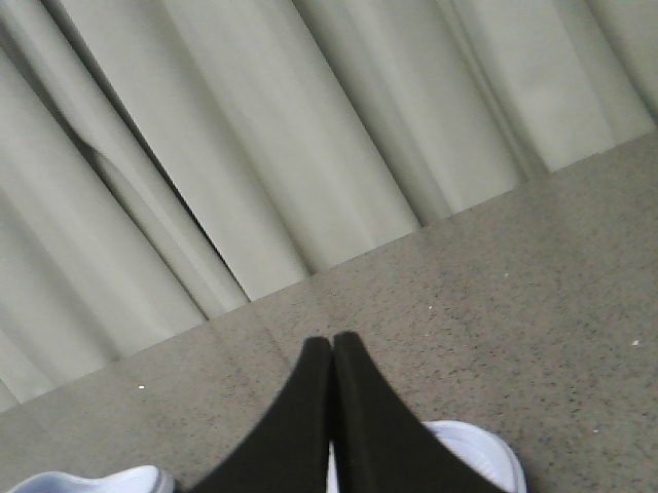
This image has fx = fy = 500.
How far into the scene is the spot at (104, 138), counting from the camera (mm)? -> Approximately 662 millimetres.
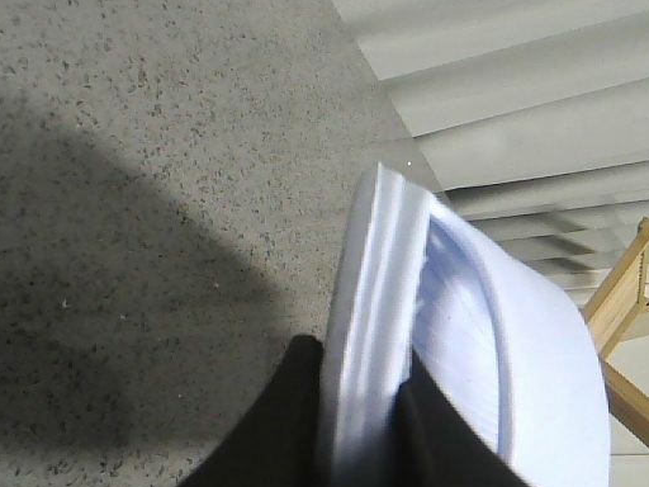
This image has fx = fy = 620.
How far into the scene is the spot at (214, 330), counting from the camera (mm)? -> Approximately 299 millimetres.
